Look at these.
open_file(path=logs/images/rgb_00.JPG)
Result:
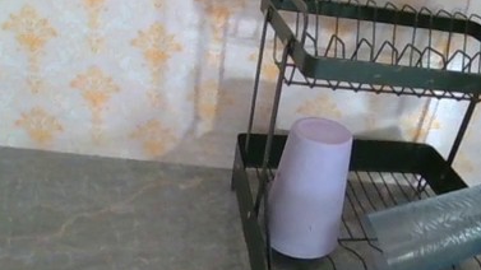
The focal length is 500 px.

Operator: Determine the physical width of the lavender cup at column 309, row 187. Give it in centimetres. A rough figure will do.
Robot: roughly 7 centimetres
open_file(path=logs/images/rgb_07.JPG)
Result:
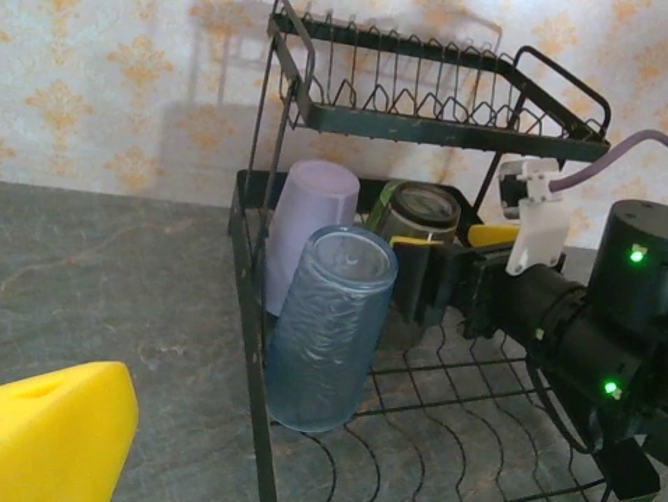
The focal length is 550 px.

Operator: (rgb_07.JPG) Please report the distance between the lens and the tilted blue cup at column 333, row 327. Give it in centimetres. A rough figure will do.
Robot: About 37 centimetres from the camera.
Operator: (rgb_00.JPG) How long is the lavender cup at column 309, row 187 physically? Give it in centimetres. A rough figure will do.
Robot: Approximately 14 centimetres.
